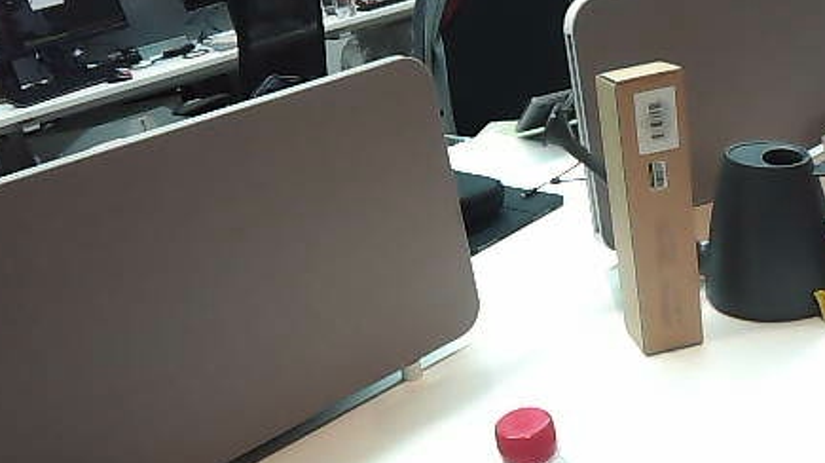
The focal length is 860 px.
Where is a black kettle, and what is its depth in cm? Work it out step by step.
Location: (772, 253)
Endpoints: (780, 319), (808, 154)
Size in the image = sqrt((808 - 780)^2 + (319 - 154)^2) = 167 px
True size: about 17.7 cm
Distance from the camera = focal length * true size / size in the image = 860 * 17.7 / 167 = 91.1 cm
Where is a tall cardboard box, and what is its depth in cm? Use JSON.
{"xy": [641, 97], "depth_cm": 80.8}
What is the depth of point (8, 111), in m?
3.54
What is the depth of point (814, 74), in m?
1.24
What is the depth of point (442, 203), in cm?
91.8
